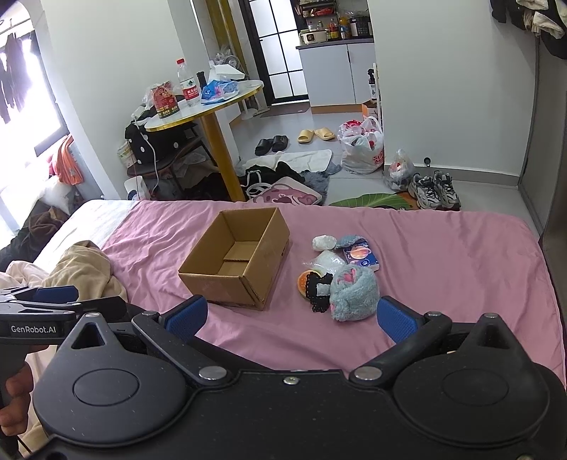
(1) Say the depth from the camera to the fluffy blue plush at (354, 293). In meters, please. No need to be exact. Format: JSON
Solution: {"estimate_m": 0.4}
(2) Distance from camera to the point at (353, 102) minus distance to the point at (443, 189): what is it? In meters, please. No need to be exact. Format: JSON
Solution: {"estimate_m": 1.2}
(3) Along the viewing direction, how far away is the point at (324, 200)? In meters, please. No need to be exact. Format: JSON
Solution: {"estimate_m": 1.5}
